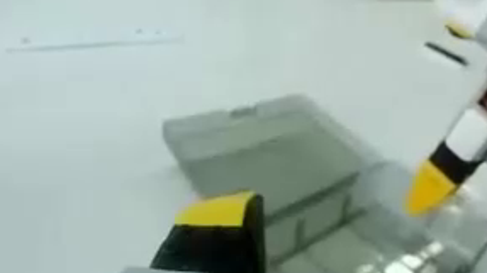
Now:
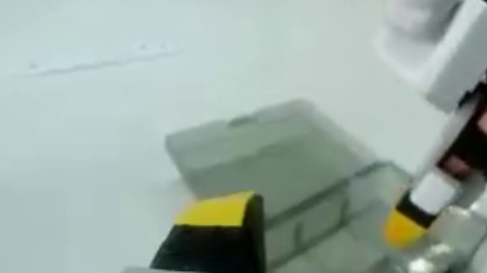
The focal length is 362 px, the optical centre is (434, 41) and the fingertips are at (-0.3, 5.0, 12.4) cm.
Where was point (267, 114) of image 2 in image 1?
[266, 108]
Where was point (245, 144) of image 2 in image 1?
[244, 137]
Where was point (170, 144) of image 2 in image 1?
[168, 132]
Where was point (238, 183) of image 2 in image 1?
[237, 179]
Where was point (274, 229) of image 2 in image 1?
[274, 226]
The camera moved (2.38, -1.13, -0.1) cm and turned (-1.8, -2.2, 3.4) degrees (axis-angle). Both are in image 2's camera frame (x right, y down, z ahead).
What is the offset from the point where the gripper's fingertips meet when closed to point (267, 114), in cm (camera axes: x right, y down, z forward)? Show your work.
Same point in image 1: (266, 108)
Lens distortion: too large to triangulate
Depth by eye ≈ 32.6 cm
Right of the camera ≈ -16.6 cm
Down from the camera ≈ 7.3 cm
Offset = (right, down, depth) − fingertips = (-16.6, 7.3, 32.6) − (-0.3, 5.0, 12.4) = (-16.3, 2.3, 20.2) cm
Between the fingers? no
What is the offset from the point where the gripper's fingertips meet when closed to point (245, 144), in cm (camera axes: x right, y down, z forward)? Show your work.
Same point in image 1: (244, 137)
Lens distortion: too large to triangulate
Depth by eye ≈ 28.7 cm
Right of the camera ≈ -17.3 cm
Down from the camera ≈ 9.5 cm
Offset = (right, down, depth) − fingertips = (-17.3, 9.5, 28.7) − (-0.3, 5.0, 12.4) = (-17.0, 4.5, 16.3) cm
Between the fingers? no
